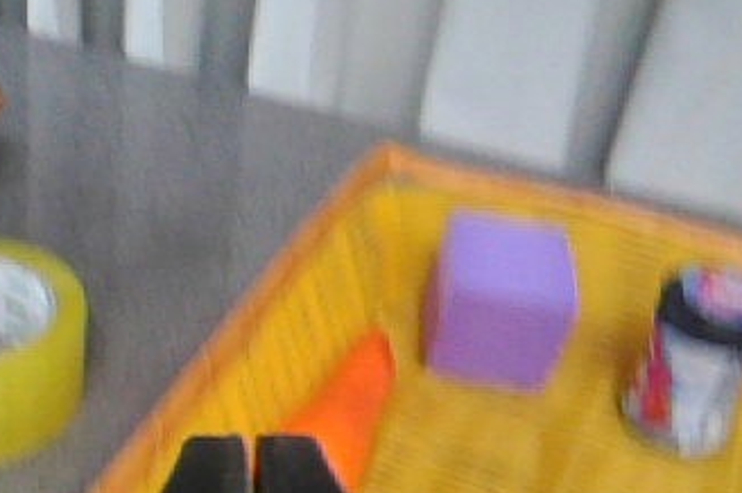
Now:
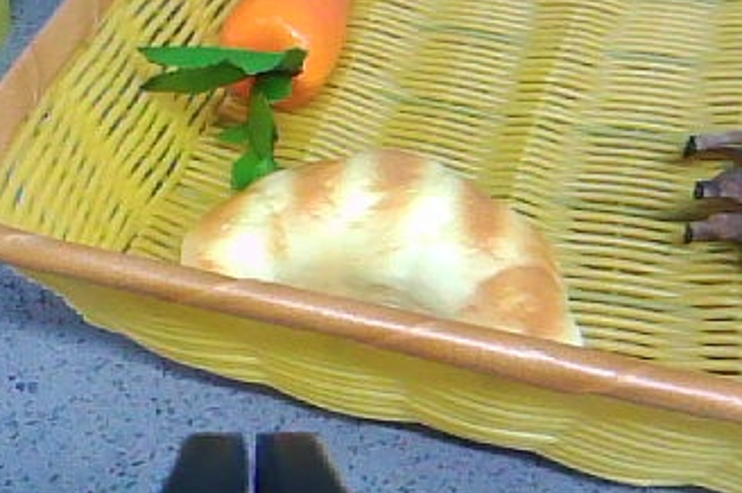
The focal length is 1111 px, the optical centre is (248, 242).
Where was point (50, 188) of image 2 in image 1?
out of view
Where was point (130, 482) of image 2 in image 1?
out of view
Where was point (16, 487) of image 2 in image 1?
out of view
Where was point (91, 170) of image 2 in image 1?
out of view
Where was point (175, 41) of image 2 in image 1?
hidden
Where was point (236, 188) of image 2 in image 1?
out of view
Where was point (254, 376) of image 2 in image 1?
out of view
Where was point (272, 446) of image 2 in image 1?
on the gripper
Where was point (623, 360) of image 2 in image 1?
out of view
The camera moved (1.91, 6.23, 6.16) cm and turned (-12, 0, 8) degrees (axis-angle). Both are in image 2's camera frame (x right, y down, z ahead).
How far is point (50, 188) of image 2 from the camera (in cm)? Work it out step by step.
Same point in image 1: out of view, so can't triangulate
Depth ≈ 30.9 cm
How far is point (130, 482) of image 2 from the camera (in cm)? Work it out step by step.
Same point in image 1: out of view, so can't triangulate
Depth ≈ 30.3 cm
